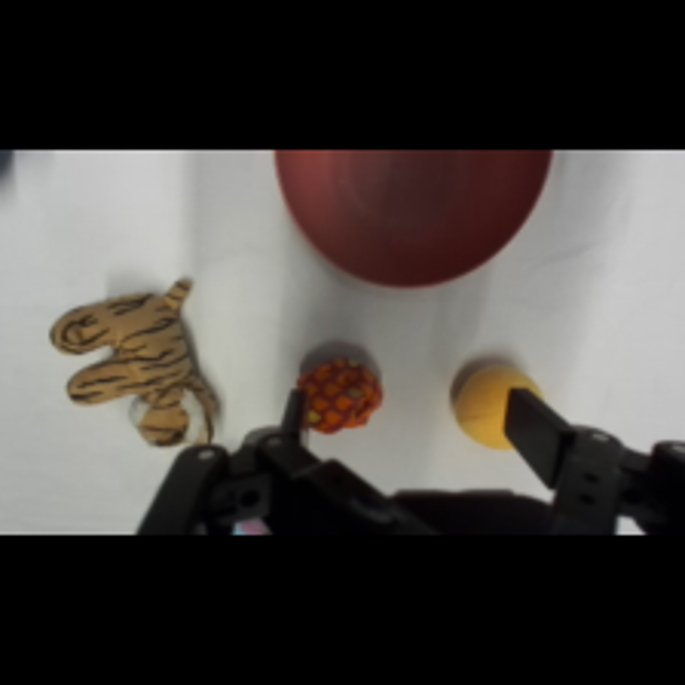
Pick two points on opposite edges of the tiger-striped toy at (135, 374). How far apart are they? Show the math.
Physical span ≈ 11.3 cm
Edge pixels: (117, 298), (151, 440)
Span in pixels = √((151 − 117)² + (440 − 298)²) = 146 px
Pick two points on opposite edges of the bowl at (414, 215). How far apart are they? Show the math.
Physical span ≈ 15.6 cm
Edge pixels: (295, 218), (524, 218)
Span in pixels = 524 − 295 = 229 px
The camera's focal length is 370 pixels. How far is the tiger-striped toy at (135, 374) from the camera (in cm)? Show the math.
Distance from the camera = focal length × physical span / span in pixels = 370 × 11.3 / 146 = 28.6 cm
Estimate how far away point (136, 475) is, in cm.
36.1
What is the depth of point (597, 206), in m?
0.30
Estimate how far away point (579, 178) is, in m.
0.29
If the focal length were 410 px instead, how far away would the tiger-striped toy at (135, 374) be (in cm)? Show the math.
Distance from the camera = focal length × physical span / span in pixels = 410 × 11.3 / 146 = 31.7 cm
